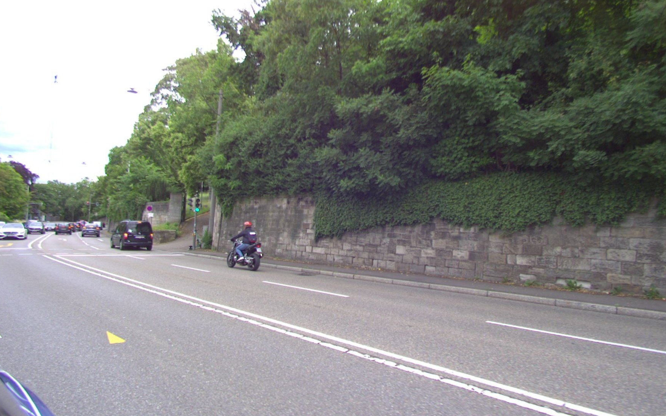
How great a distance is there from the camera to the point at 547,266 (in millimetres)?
9746

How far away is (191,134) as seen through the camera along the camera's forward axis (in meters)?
32.4

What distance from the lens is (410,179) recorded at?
40.8ft

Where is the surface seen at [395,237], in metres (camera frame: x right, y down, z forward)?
(2.14, 0.98, 12.98)

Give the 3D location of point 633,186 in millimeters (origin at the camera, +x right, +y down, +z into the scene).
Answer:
(6812, -486, 8656)

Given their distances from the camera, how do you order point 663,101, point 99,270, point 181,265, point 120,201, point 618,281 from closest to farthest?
point 663,101 < point 618,281 < point 99,270 < point 181,265 < point 120,201

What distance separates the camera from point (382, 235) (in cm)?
1341

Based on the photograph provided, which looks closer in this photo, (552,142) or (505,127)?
(552,142)

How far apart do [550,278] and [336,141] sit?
28.7 feet

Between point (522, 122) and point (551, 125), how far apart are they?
0.70 metres

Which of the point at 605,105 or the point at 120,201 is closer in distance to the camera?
the point at 605,105

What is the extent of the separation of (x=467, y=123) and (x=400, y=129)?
1.94 meters

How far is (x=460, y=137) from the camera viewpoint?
36.1 feet

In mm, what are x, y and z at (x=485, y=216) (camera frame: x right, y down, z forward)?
(4343, 226, 10870)

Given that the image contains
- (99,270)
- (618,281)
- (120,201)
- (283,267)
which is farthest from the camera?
(120,201)

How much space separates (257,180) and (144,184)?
79.1 ft

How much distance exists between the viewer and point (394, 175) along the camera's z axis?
12.0 metres

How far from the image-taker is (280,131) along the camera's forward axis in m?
16.4

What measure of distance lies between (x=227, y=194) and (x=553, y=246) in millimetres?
16240

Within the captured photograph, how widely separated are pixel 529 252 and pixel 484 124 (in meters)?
3.61

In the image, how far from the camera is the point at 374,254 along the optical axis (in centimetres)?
1354

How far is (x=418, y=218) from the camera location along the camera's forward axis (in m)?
12.4

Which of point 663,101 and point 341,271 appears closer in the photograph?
point 663,101
